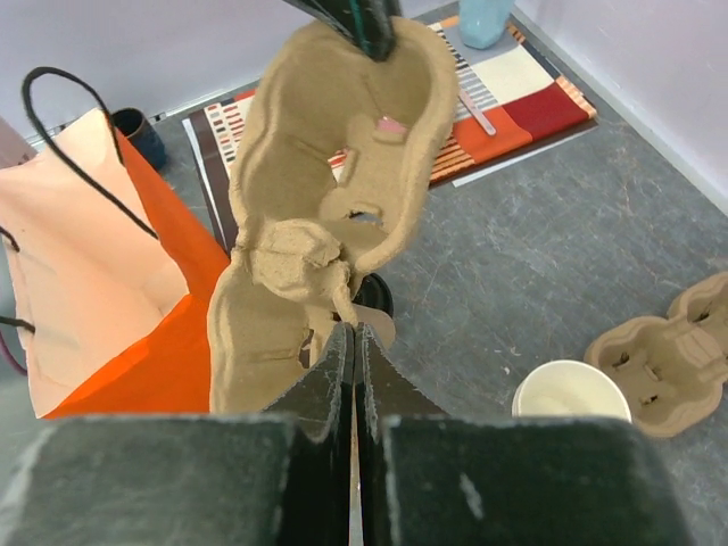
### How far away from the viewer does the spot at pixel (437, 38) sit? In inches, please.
Maybe 6.1 inches.

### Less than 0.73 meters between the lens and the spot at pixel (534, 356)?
Yes.

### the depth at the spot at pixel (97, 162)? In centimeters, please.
32.5 centimeters, roughly.

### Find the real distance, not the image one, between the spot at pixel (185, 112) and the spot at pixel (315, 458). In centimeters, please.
Straight line: 80.0 centimeters.

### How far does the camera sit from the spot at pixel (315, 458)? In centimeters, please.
Depth: 4.4 centimeters.

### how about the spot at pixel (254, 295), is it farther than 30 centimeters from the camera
No.

